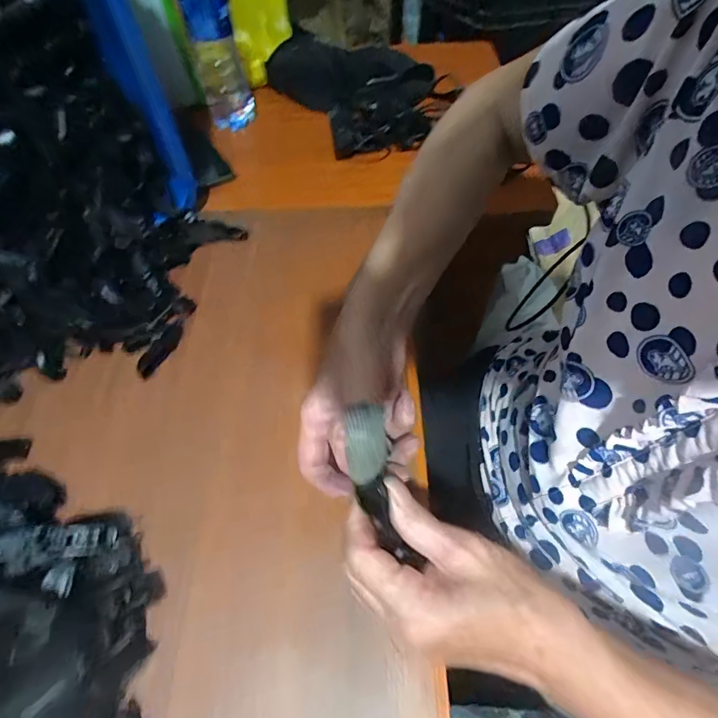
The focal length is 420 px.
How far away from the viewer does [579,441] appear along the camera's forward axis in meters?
0.31

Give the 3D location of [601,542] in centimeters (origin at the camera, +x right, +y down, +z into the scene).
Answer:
(17.4, 13.1, 30.3)

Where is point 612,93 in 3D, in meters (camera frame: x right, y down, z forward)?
(0.150, -0.158, 0.252)

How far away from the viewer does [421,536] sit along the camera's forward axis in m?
0.23

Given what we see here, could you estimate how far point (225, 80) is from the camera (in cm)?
66.2

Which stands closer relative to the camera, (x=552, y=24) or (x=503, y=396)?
(x=503, y=396)

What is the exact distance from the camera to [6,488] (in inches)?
13.69

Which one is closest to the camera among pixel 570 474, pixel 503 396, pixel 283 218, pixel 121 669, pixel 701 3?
pixel 701 3

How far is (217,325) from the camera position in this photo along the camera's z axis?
17.70 inches

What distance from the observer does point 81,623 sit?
0.905ft

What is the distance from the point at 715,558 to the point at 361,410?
0.704 ft

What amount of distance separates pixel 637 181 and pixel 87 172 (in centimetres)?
50.4

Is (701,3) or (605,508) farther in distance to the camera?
(605,508)

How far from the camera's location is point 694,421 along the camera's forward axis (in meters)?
0.23

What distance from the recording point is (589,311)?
0.946 ft

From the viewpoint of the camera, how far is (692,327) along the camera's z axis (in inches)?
8.85

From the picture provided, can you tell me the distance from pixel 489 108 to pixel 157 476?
41.5 cm

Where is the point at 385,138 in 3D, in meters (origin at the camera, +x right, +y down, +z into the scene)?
(0.039, -0.323, 0.619)

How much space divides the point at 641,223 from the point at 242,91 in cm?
67.6

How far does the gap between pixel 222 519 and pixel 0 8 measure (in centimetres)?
56.4

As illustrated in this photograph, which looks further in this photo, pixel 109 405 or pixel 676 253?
pixel 109 405

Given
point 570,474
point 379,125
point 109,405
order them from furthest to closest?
1. point 379,125
2. point 109,405
3. point 570,474

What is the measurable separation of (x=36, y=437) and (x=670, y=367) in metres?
0.50
